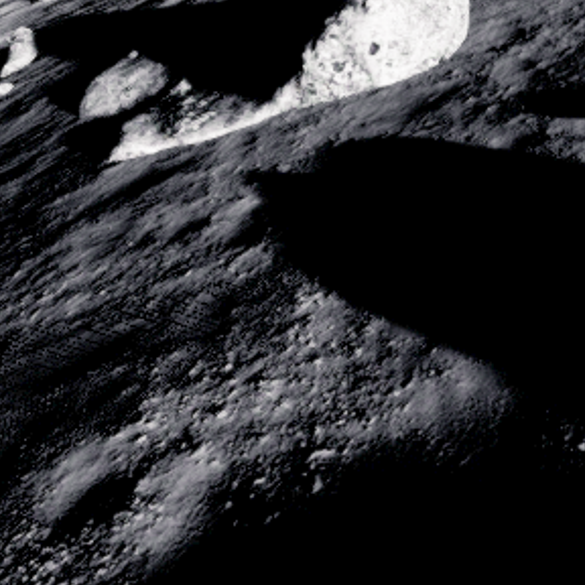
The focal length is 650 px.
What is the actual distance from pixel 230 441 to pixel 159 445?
0.57 meters

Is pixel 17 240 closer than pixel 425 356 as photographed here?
No

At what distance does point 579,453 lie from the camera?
13.8 ft

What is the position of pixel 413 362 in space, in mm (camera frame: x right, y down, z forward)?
(939, 537, 5255)

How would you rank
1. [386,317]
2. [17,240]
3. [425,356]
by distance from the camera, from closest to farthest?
[425,356]
[386,317]
[17,240]

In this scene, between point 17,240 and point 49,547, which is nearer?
point 49,547

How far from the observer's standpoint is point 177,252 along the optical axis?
781 cm

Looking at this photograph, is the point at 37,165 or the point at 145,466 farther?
the point at 37,165

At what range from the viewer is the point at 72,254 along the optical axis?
338 inches

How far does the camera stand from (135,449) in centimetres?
510

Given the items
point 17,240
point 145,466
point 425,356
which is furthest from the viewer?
point 17,240

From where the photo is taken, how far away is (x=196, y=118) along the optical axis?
10715 millimetres

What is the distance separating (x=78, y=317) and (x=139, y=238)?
151cm

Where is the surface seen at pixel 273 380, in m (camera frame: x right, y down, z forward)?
(-0.17, 0.71, 5.44)

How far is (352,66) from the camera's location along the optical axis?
9.74m

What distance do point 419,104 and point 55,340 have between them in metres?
5.77

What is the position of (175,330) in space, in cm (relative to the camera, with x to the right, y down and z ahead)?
(-117, 36, 643)

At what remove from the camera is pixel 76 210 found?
9.72m

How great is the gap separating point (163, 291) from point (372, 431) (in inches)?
130

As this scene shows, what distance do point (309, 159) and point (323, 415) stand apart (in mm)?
4571

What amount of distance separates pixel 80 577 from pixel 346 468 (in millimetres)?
1864

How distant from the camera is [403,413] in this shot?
488cm

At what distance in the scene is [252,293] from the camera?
21.7 feet
